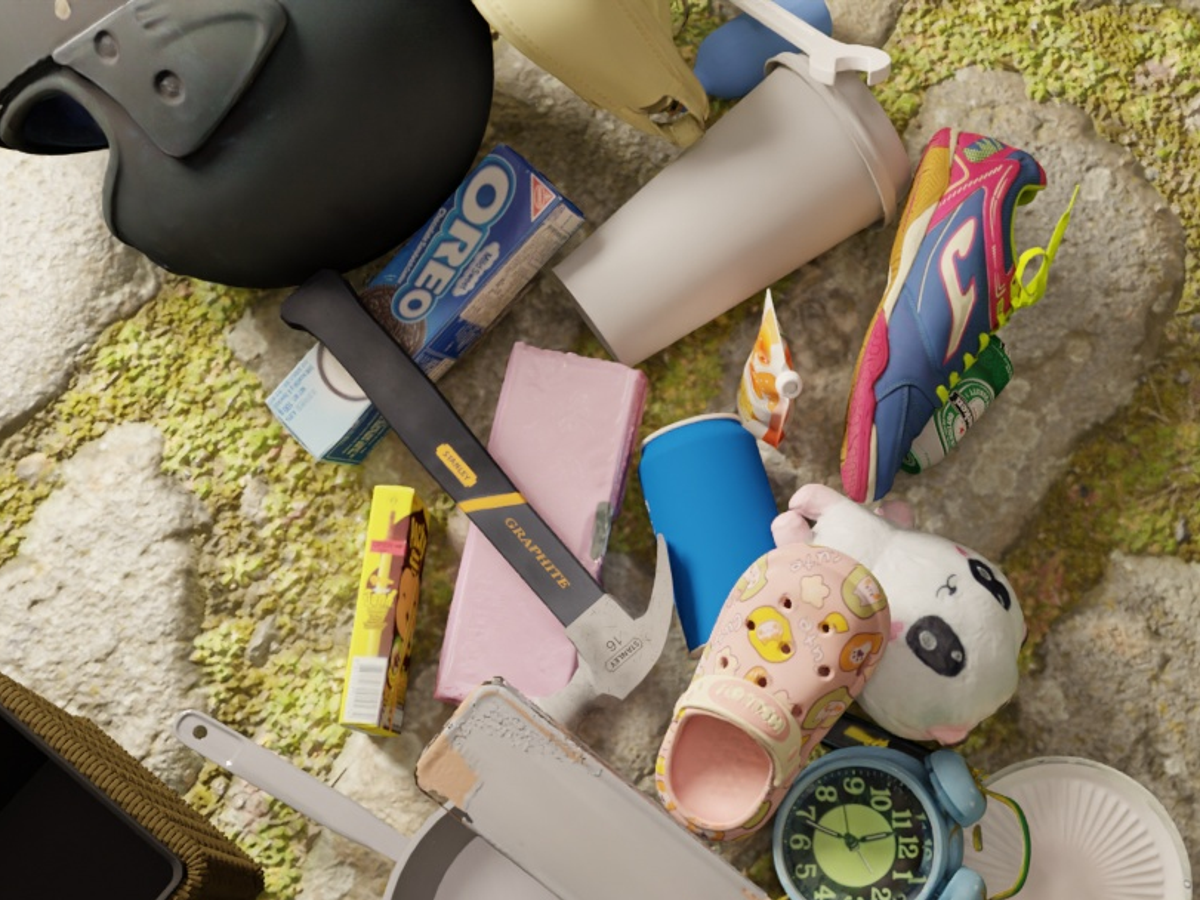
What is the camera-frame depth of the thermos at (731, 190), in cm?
88.6
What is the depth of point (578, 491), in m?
0.838
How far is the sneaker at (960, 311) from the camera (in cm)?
82.5
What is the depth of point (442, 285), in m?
0.830
